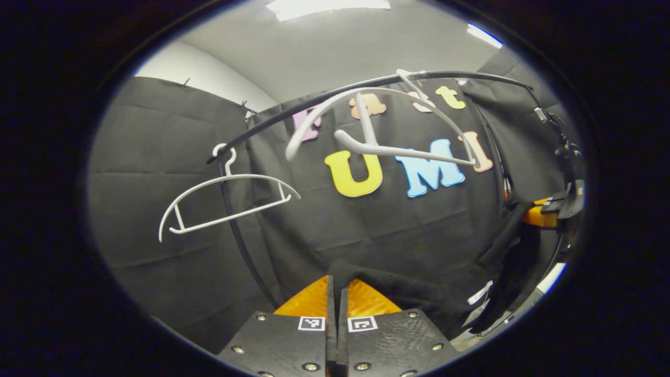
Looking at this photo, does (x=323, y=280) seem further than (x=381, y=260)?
No

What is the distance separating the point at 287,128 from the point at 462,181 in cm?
115.9

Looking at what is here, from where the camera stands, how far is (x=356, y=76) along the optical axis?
2067mm

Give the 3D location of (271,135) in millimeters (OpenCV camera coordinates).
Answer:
(-448, -444, 1080)

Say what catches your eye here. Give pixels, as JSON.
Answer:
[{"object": "black garment", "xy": [419, 295]}, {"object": "white hanger", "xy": [377, 130]}]

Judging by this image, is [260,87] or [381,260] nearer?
[381,260]

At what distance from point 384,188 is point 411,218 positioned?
0.225 meters

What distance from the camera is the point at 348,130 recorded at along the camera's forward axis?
95.9 centimetres

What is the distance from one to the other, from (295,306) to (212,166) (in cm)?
97.0

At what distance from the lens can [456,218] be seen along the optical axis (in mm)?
702

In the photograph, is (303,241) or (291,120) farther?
(291,120)

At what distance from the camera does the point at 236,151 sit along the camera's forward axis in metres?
0.965

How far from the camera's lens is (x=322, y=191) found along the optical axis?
0.906 meters

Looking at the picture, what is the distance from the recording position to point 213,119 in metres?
0.799

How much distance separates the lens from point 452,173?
0.746 m

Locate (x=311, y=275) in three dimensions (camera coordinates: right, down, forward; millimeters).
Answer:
(-129, 544, 827)

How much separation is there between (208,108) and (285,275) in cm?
133.6

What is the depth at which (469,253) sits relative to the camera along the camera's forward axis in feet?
2.076
